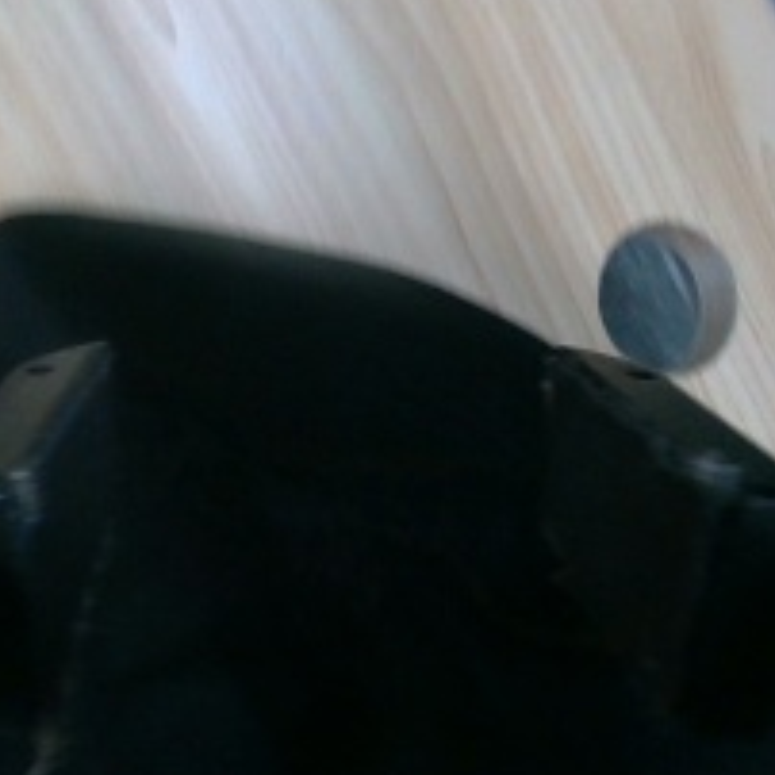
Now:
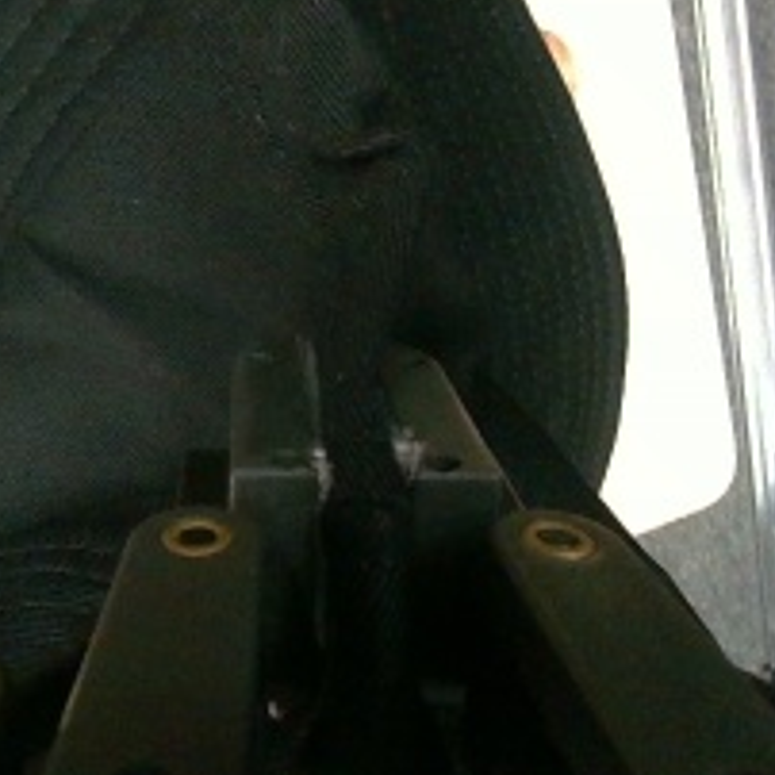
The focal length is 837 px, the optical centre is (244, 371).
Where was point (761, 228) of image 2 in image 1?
out of view
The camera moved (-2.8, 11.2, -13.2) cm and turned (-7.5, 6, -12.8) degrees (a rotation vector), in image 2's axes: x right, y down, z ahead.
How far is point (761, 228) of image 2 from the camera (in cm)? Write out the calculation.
In image 1: out of view, so can't triangulate
Depth ≈ 117.2 cm
